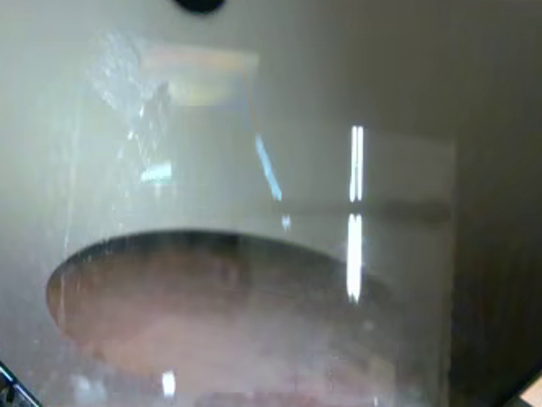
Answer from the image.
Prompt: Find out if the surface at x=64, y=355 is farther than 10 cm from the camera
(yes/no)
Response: no

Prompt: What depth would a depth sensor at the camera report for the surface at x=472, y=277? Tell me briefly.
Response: The camera is 7 cm from the surface at x=472, y=277.

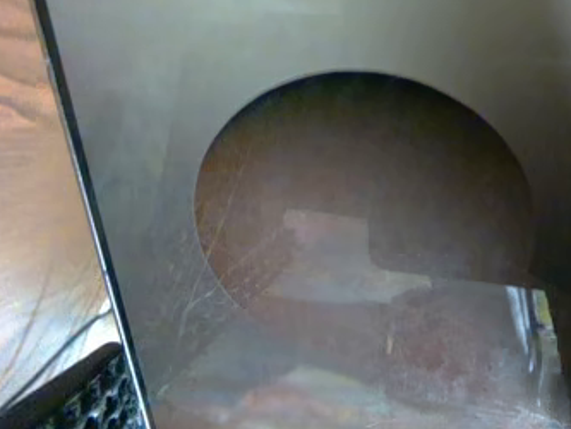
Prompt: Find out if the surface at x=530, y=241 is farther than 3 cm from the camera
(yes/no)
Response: yes

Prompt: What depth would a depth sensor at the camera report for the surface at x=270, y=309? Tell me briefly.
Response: The camera is 8 cm from the surface at x=270, y=309.

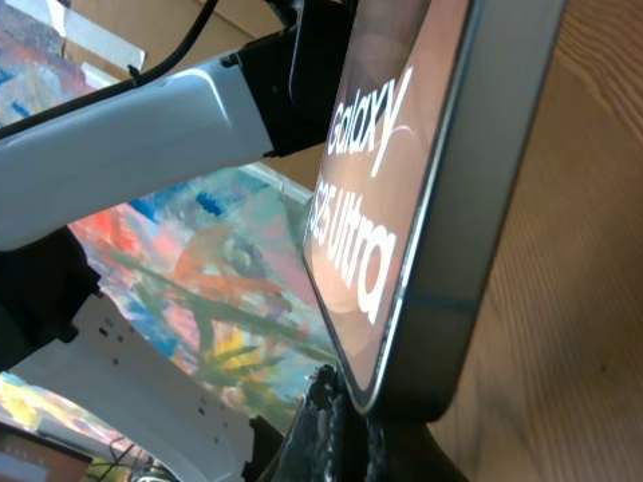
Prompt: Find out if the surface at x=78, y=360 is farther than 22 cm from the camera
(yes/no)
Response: yes

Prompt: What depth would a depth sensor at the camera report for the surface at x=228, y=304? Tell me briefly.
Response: The camera is 116 cm from the surface at x=228, y=304.

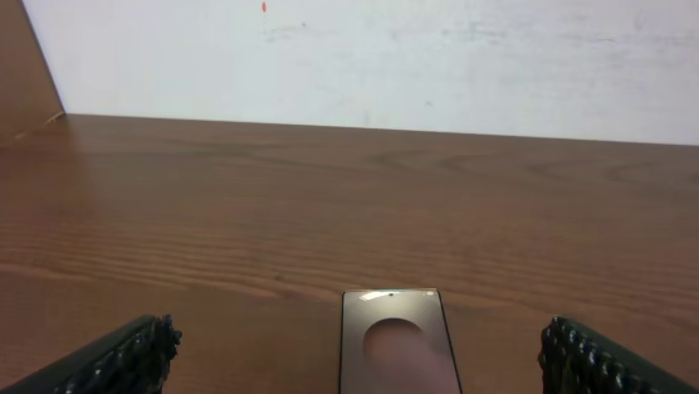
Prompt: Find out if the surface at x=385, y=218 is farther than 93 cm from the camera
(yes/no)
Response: no

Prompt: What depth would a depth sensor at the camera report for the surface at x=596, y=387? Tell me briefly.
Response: The camera is 8 cm from the surface at x=596, y=387.

